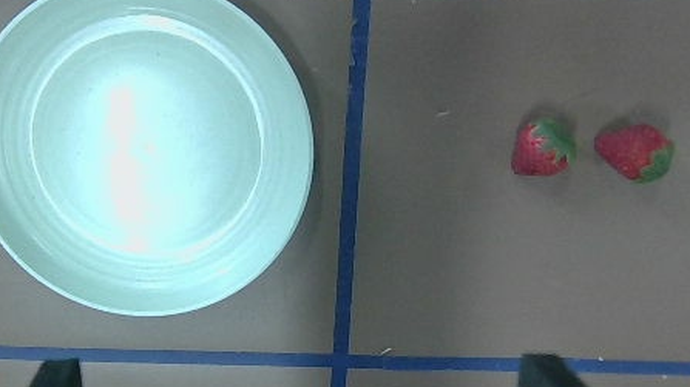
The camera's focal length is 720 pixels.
Prompt: Is it true that the pale mint plate at (139, 137) is anywhere but the left half of the image?
Response: No.

Prompt: Suppose the pale mint plate at (139, 137) gets flicked horizontally so it crosses the whole picture before leaving. Does it go right or left?
Response: Right.

